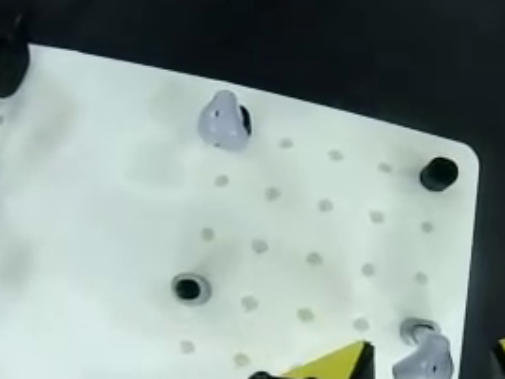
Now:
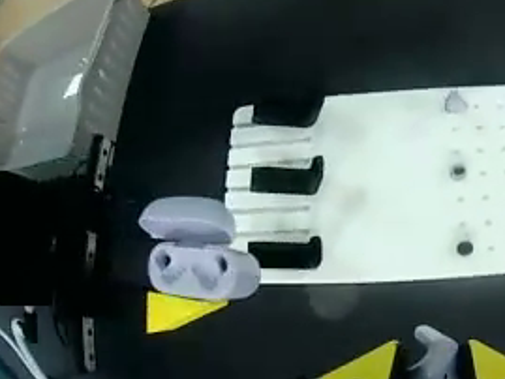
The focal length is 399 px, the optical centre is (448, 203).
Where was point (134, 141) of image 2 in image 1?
out of view
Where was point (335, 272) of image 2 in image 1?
out of view
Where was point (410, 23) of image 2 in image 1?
out of view
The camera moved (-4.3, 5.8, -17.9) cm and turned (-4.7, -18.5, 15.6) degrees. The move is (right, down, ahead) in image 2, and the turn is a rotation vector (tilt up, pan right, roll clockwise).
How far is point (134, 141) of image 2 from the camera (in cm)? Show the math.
In image 1: out of view, so can't triangulate
Depth ~ 31.9 cm
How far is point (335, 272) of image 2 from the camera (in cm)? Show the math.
In image 1: out of view, so can't triangulate
Depth ~ 29.3 cm
